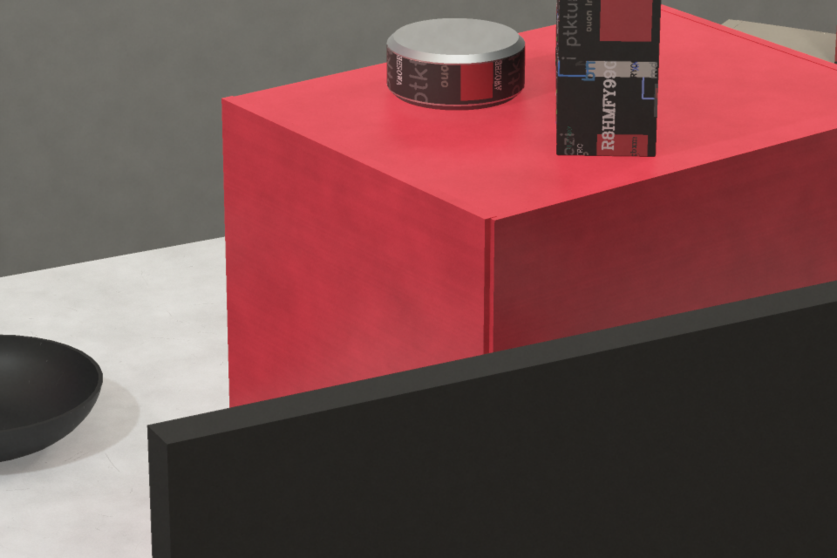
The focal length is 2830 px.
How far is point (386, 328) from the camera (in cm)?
164.1
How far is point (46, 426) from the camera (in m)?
1.813
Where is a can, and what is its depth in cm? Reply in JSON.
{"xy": [455, 64], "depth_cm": 169.7}
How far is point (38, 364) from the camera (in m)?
1.934
